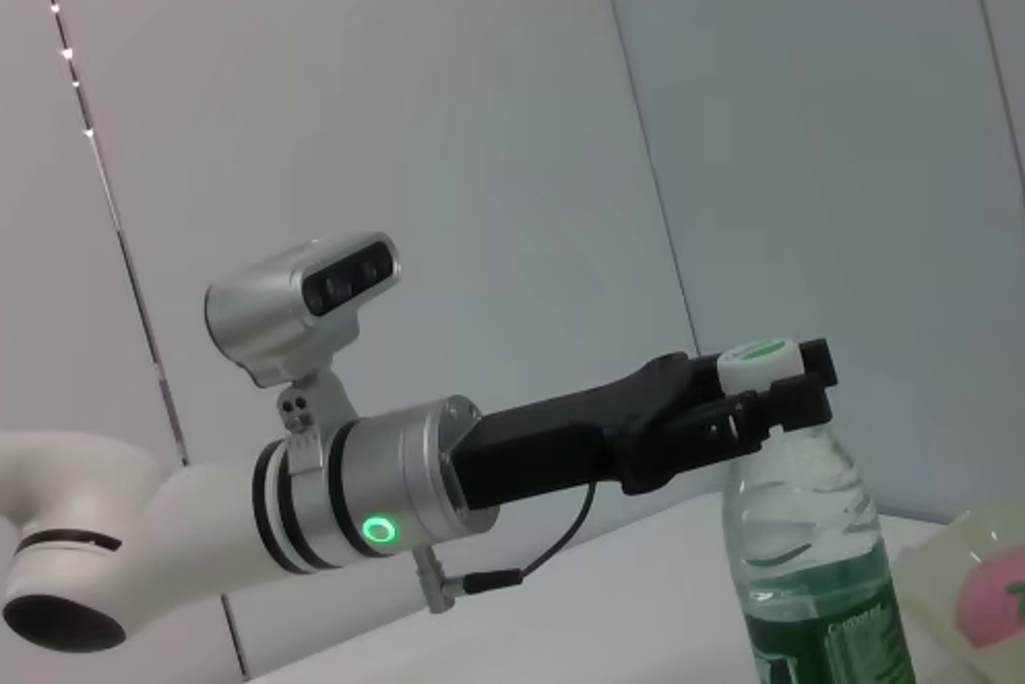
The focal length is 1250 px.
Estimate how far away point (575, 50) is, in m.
0.989
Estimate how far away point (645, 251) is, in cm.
101.1
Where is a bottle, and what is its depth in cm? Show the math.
Pixel: (809, 563)
Opposite edges: (744, 616), (891, 583)
Apparent size = √((891 - 744)² + (616 - 583)²) = 151 px
Physical size ≈ 5.8 cm
Distance = focal length × physical size / apparent size = 1250 × 5.8 / 151 = 48.0 cm
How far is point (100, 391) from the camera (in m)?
0.806
